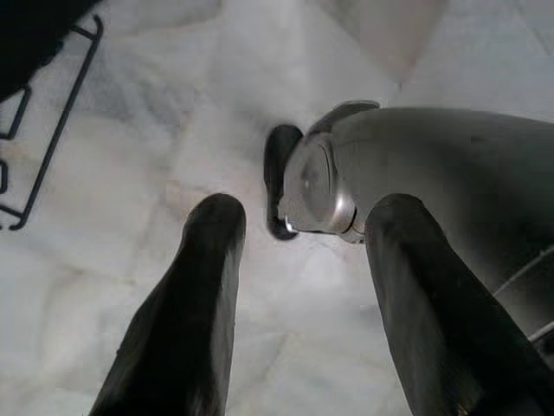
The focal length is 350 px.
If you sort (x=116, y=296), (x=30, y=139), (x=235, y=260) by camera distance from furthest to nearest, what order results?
(x=116, y=296)
(x=30, y=139)
(x=235, y=260)

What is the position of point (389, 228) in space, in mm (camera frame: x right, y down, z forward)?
(28, 4, 88)

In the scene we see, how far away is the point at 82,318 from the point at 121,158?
0.958 ft

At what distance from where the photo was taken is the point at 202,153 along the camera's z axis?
55.9cm

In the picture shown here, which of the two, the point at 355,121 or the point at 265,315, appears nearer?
the point at 355,121

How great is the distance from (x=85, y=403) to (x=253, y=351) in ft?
1.09

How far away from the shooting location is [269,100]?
21.57 inches

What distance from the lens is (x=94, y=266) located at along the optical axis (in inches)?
22.96

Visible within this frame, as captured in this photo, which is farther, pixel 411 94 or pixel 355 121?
pixel 411 94

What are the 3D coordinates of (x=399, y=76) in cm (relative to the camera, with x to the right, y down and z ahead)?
(19.2, -21.4, 55.7)

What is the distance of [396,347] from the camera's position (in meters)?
0.08

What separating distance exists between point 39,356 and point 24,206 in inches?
10.82

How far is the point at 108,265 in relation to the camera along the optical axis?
58.6 centimetres

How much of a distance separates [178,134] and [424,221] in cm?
51.6

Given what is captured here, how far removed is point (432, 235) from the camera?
3.15 inches

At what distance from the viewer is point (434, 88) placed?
568mm

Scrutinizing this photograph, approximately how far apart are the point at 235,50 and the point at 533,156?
473 millimetres

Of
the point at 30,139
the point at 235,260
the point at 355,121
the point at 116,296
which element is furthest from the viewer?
the point at 116,296

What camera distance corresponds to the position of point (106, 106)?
0.52 meters

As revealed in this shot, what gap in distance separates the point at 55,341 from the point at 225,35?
0.59 meters

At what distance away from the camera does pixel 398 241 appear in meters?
0.08

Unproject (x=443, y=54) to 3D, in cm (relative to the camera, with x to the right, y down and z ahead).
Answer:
(26.2, -25.0, 55.5)
